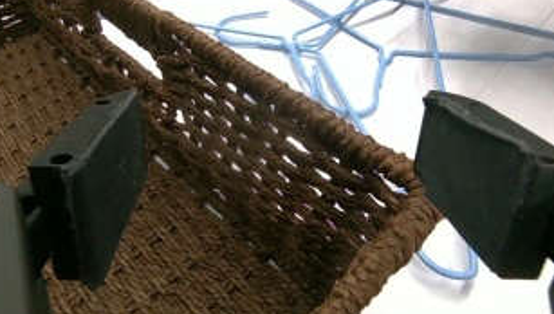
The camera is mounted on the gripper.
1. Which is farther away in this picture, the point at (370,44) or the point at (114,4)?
point at (370,44)
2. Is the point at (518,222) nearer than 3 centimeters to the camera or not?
Nope
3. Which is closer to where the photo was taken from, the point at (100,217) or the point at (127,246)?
point at (100,217)
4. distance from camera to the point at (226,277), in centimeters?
21.5
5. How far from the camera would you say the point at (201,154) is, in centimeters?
21.1
